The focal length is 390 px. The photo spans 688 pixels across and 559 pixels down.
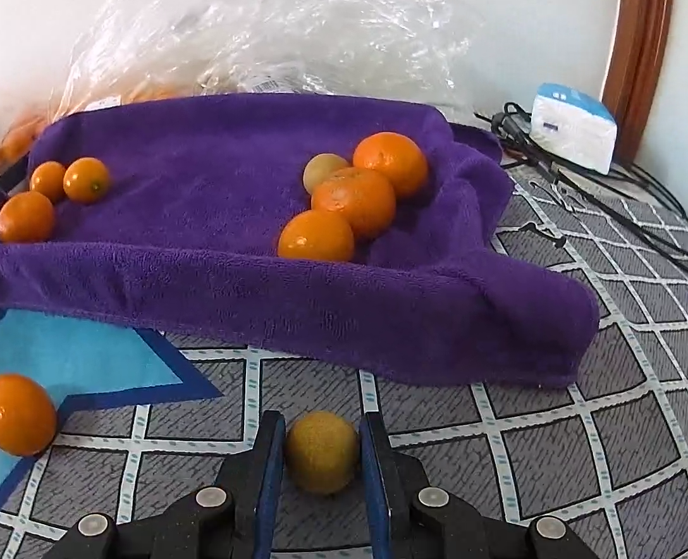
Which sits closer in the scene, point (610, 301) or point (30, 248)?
point (30, 248)

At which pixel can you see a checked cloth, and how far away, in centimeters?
(536,463), 11.4 centimeters

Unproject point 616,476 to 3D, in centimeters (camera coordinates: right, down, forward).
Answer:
(10.5, 7.0, 10.7)

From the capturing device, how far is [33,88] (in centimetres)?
34.7

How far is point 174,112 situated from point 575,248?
315mm

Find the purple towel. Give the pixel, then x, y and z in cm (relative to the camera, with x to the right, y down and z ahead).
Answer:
(219, 223), at (-6.7, -3.1, 20.2)

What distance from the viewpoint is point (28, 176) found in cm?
22.6

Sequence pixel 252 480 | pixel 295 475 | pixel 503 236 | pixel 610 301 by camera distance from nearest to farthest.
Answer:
pixel 252 480 → pixel 295 475 → pixel 610 301 → pixel 503 236

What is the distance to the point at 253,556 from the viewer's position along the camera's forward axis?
57 millimetres

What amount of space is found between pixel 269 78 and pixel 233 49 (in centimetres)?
8.1

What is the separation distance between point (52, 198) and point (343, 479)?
0.264m

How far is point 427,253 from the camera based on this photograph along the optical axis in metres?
0.181

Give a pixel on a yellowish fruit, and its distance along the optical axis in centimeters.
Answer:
(321, 452), 9.9 centimeters

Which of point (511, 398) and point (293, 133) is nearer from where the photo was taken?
point (511, 398)

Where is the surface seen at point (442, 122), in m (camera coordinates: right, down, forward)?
(0.070, -0.112, 0.254)

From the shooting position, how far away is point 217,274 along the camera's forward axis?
0.437 feet

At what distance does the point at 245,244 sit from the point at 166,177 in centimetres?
10.4

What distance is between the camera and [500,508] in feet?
0.340

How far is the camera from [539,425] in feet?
0.413

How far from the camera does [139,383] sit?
13.3 cm
